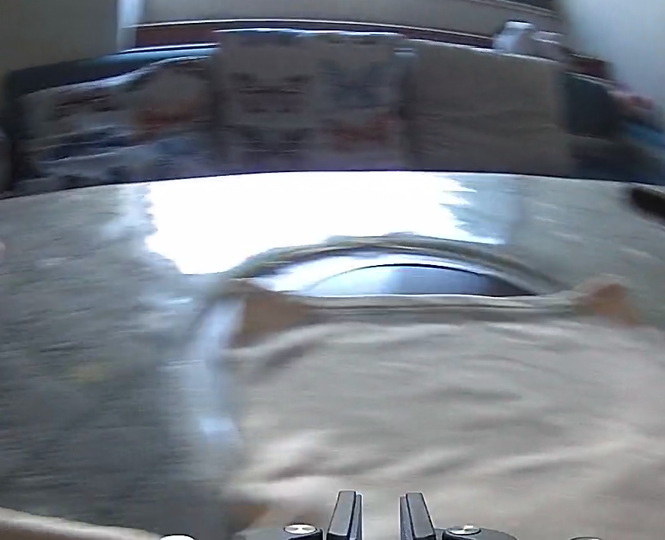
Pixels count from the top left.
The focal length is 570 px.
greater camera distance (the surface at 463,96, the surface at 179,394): the surface at 463,96
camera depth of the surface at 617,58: 230.2 cm
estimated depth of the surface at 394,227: 49.3 cm
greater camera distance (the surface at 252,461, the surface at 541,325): the surface at 541,325
